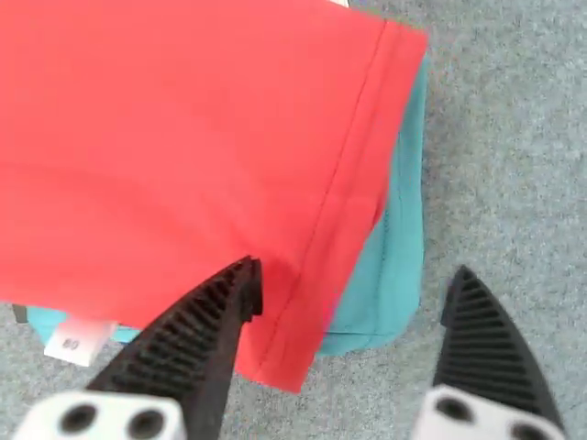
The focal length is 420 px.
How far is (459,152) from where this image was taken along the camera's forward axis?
25.4cm

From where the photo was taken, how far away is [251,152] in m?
0.173

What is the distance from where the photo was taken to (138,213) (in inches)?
6.84

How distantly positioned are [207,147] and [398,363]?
0.614 ft

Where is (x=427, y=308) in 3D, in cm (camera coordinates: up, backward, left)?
(-5.9, -26.5, -8.8)

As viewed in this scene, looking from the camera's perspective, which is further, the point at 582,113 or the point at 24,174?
the point at 582,113

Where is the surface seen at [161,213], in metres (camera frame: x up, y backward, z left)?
(0.001, -0.174, 0.053)

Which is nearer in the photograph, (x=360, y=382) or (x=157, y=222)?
(x=157, y=222)

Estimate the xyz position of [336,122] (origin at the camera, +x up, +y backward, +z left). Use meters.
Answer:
(0.038, -0.172, -0.020)

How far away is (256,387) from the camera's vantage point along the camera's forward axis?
25.8 cm

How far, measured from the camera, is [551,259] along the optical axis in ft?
0.888

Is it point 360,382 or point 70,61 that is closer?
point 70,61

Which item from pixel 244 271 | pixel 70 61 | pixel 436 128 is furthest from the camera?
pixel 436 128

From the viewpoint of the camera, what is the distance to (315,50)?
0.557 feet

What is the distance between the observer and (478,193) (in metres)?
0.259

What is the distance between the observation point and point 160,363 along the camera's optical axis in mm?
88

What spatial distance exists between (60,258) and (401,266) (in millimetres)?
150

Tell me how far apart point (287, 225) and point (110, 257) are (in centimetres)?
7.5

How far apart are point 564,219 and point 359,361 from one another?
0.159 m

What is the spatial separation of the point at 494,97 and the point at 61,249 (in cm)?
24.7

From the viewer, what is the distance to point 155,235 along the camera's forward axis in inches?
6.88

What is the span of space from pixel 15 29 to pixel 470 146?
0.240 m

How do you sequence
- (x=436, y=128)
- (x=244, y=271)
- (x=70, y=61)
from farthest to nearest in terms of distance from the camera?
(x=436, y=128) > (x=70, y=61) > (x=244, y=271)
